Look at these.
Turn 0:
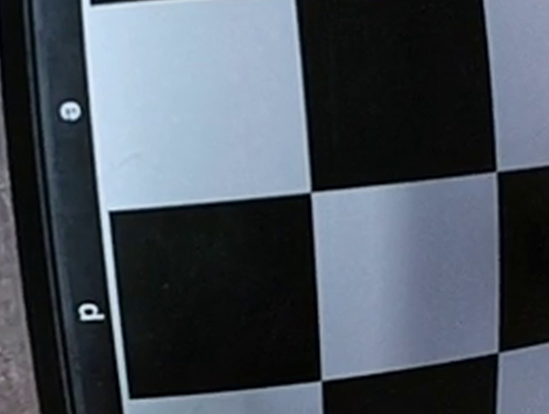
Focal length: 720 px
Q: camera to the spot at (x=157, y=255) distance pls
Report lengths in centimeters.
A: 11.1 cm
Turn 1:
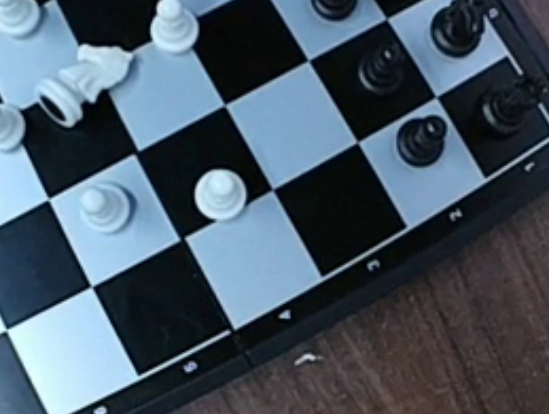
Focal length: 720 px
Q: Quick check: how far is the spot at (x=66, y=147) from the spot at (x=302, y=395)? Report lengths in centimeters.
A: 11.2 cm
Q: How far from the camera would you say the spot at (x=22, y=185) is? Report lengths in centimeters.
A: 22.3 cm
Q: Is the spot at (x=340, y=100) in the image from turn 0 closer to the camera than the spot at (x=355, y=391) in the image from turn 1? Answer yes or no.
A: Yes
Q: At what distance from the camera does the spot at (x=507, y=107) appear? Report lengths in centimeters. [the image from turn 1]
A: 22.8 cm
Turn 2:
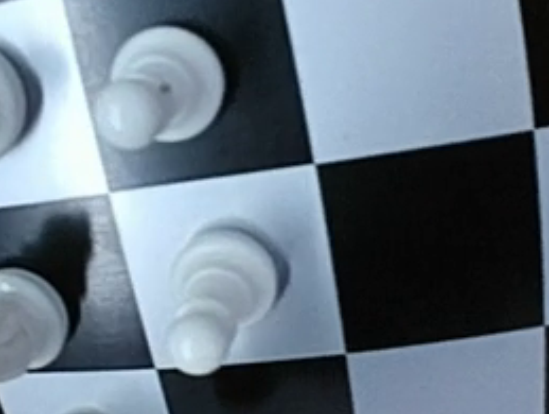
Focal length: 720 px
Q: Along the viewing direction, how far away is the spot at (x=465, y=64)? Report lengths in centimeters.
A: 9.4 cm
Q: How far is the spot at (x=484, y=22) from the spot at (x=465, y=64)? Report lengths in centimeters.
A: 0.6 cm
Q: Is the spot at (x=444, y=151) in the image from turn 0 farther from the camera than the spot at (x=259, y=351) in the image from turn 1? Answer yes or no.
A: No
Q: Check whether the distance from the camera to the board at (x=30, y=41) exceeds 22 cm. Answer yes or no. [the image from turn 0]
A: No
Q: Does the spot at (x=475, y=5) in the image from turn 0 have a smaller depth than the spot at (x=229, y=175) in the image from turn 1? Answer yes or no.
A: Yes
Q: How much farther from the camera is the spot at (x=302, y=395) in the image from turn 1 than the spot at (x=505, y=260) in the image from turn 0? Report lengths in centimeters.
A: 11.7 cm
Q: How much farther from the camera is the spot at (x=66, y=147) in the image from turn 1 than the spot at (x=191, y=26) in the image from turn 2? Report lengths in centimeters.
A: 12.9 cm
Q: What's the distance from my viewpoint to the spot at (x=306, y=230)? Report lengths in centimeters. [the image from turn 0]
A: 11.3 cm
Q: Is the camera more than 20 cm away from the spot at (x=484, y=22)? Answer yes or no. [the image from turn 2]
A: No
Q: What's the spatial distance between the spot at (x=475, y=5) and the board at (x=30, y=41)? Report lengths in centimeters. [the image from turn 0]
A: 7.1 cm
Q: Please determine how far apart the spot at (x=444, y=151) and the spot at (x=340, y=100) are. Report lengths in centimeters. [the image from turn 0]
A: 1.9 cm
